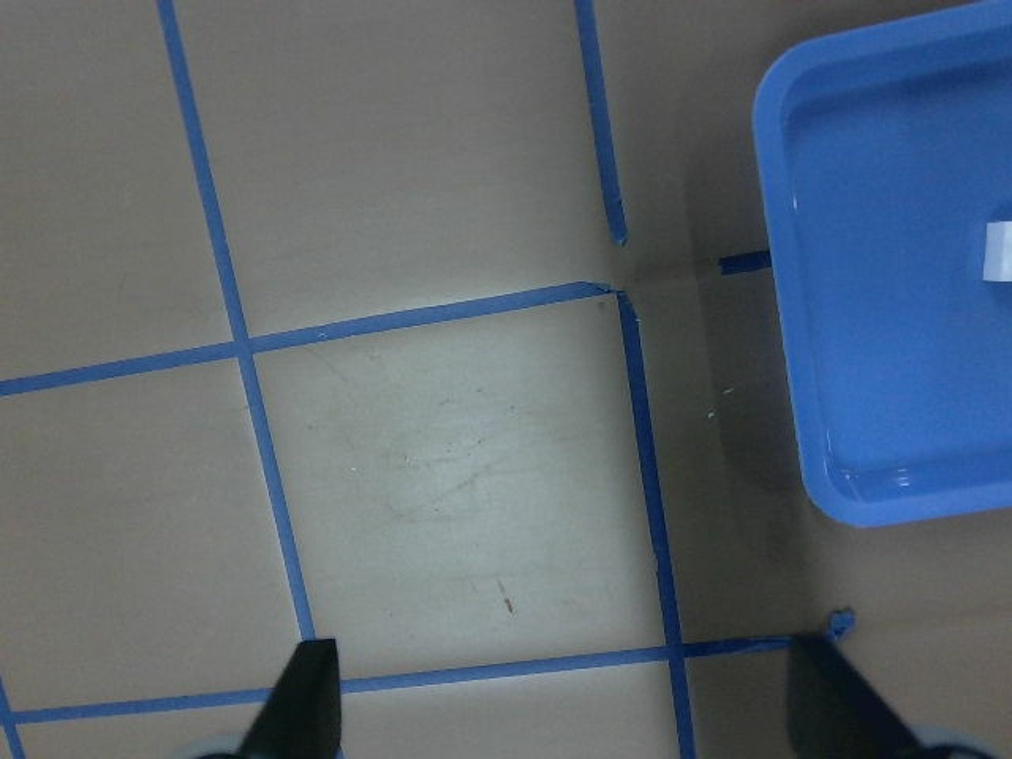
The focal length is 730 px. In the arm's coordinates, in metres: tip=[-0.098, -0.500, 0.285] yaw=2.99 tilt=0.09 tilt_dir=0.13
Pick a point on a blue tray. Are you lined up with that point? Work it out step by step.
Blue tray: pixel (883, 122)
Going straight down, the gripper lands at: (575, 409)
Error right in the picture ≈ 0.172 m
Error up in the picture ≈ 0.162 m
Picture right, in the arm's axes = (cos(yaw), sin(yaw)) = (cos(2.99), sin(2.99)) = (-0.989, 0.151)
Picture up, in the arm's axes = (-sin(yaw), cos(yaw)) = (-0.151, -0.989)
Move = error right × picture right + error up × picture up = 0.172 × (-0.989, 0.151) + 0.162 × (-0.151, -0.989) = (-0.195, -0.134) m
New position = tip + move = (-0.098, -0.500) + (-0.195, -0.134) = (-0.293, -0.634) m
Length of the move = √((-0.195)² + (-0.134)²) = 0.237 m
Lined up (within 0.02 m)? 0.237 ≥ 0.02, so no
